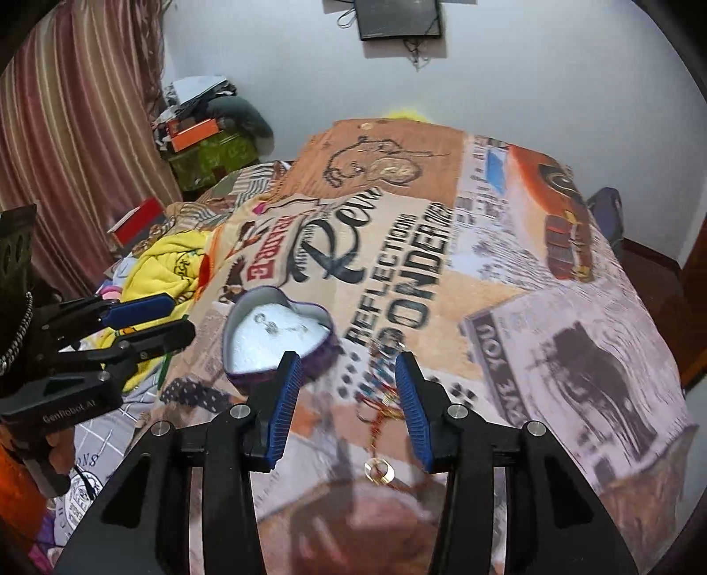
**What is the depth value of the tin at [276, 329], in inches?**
Depth: 9.5 inches.

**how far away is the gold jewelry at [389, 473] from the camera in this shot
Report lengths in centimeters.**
Depth: 17.0 centimeters.

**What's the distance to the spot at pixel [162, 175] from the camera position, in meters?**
Maybe 1.428 meters.

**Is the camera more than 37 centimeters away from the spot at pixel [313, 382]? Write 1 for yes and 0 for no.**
0

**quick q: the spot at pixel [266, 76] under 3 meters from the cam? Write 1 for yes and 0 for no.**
1

